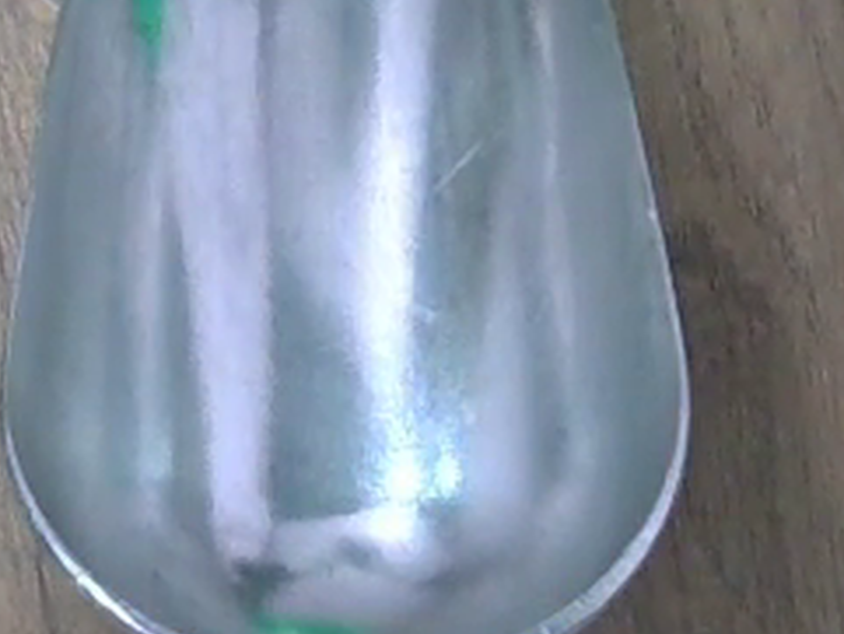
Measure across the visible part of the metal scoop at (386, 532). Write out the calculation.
Real span ~ 4.9 cm
Endpoints: (40, 532), (656, 532)
Span in pixels = 656 - 40 = 616 px
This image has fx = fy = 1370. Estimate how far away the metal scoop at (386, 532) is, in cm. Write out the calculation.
Depth = focal length * real span / span in pixels = 1370 * 4.9 / 616 = 10.9 cm
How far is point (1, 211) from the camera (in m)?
0.240
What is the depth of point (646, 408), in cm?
11.3
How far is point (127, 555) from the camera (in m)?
0.105
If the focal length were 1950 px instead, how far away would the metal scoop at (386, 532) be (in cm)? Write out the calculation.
Depth = focal length * real span / span in pixels = 1950 * 4.9 / 616 = 15.5 cm
